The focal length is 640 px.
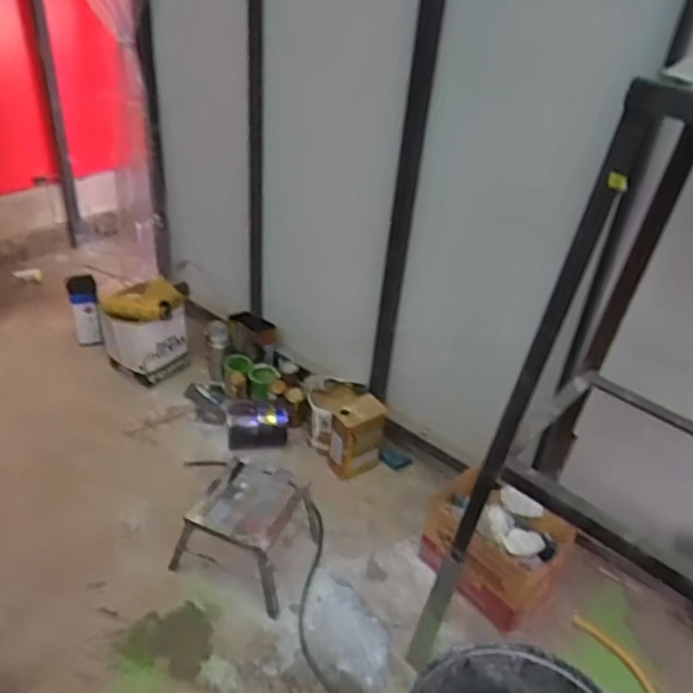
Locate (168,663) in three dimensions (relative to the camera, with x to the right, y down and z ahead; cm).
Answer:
(-43.3, 77.2, 156.5)

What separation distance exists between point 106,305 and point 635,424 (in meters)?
1.660

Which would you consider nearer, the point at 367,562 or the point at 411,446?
the point at 367,562

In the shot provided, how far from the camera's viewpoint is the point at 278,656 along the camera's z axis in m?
1.609

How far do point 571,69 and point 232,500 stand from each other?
1342 mm

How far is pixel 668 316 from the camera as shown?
132.8cm

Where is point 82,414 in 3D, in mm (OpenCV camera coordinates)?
(-871, 225, 2126)

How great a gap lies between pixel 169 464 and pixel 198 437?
0.152 m

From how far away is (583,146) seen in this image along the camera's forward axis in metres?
1.024

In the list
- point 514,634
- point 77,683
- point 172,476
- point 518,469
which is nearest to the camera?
point 518,469

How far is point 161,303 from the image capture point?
2176mm

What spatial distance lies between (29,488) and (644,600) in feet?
5.732

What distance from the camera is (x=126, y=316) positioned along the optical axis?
2.188 m

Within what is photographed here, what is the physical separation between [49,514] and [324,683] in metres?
0.907

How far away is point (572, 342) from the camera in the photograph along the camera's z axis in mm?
1370

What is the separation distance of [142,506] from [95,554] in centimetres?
18.9

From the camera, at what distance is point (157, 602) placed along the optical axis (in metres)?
1.709

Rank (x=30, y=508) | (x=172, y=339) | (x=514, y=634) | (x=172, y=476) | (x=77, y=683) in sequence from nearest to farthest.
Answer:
(x=77, y=683) → (x=514, y=634) → (x=30, y=508) → (x=172, y=476) → (x=172, y=339)

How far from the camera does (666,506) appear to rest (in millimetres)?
1574

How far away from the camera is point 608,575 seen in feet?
5.861

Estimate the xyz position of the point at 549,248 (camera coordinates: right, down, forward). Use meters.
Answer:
(0.434, -0.209, 1.375)

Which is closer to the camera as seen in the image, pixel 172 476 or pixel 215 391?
pixel 172 476

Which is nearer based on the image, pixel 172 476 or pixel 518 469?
pixel 518 469
